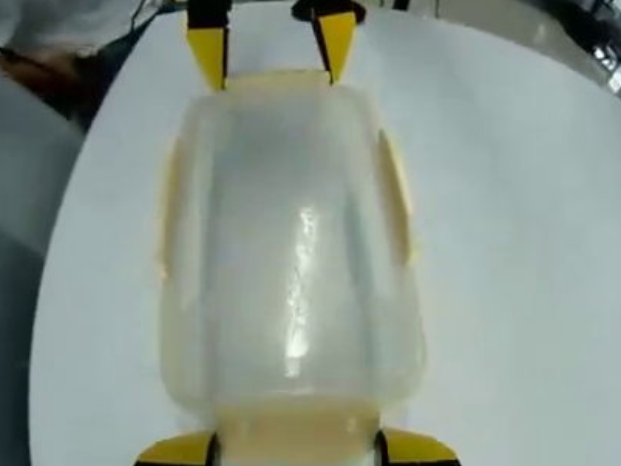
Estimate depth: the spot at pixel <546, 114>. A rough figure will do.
approx. 35 centimeters
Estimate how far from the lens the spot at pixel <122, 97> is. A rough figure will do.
approx. 31 centimeters
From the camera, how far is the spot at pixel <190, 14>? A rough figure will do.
approx. 15 centimeters
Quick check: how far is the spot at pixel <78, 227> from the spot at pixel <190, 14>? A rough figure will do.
approx. 20 centimeters
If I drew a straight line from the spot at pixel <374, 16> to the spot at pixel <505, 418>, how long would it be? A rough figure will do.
approx. 53 centimeters
